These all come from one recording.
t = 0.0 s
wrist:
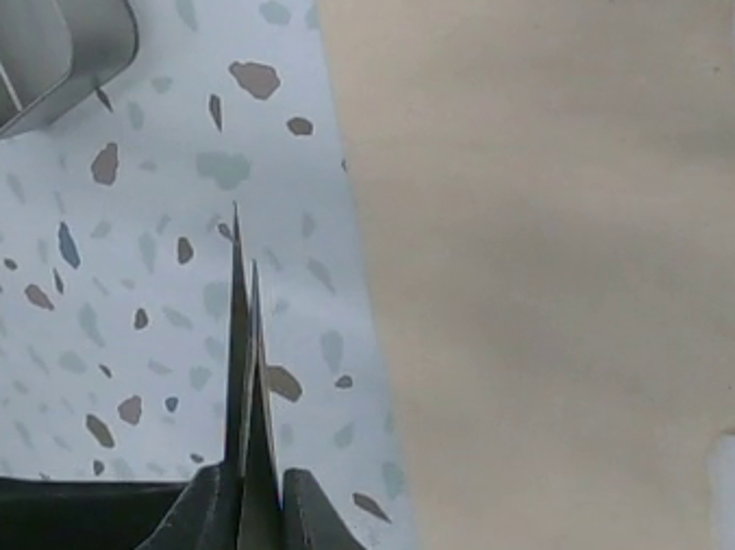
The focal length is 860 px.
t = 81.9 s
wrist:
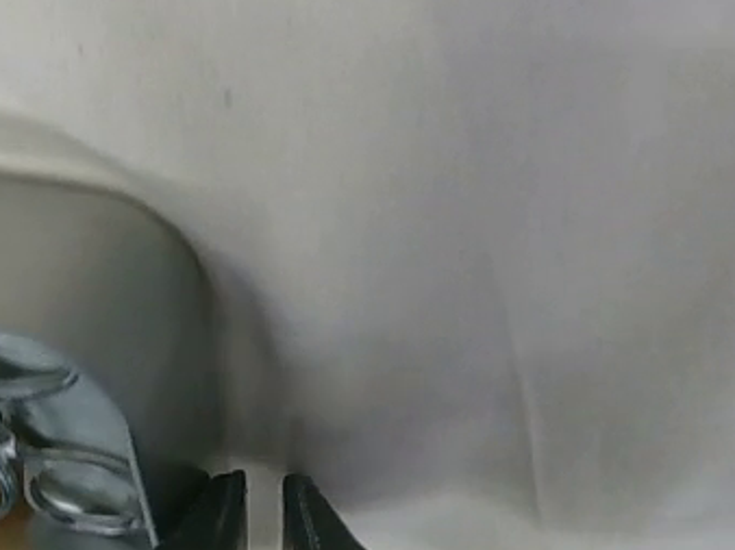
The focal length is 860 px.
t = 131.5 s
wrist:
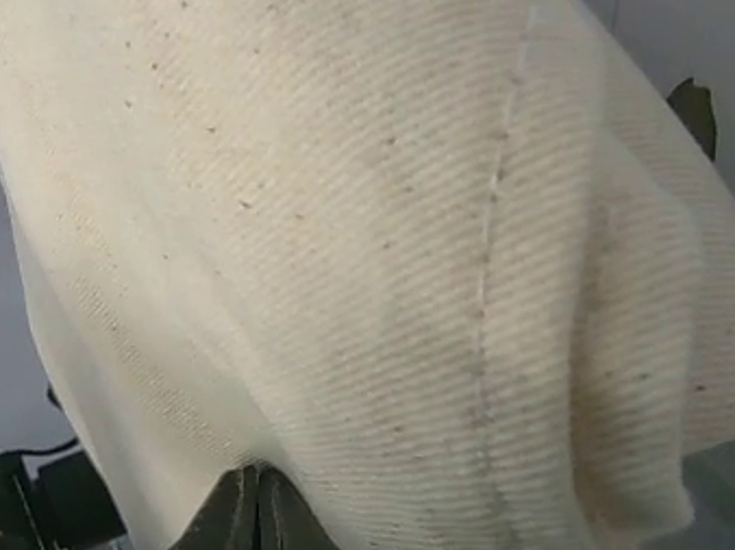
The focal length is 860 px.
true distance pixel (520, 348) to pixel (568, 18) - 1.3 in
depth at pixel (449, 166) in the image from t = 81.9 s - 4.2 in
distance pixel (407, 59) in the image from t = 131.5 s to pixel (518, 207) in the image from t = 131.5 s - 0.7 in
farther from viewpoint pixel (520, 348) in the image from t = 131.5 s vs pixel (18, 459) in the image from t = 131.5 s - pixel (18, 459) in the image from t = 131.5 s
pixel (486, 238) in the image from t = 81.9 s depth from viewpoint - 4.4 in
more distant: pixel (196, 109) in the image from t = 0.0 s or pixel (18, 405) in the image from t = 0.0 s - pixel (18, 405) in the image from t = 0.0 s
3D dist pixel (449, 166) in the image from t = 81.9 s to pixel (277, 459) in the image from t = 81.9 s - 2.7 in
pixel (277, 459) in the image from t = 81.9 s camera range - 5.9 in
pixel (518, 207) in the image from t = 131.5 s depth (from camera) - 3.3 in
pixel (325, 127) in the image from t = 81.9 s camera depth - 4.1 in
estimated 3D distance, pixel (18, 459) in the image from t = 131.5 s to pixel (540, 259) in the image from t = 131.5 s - 19.6 in
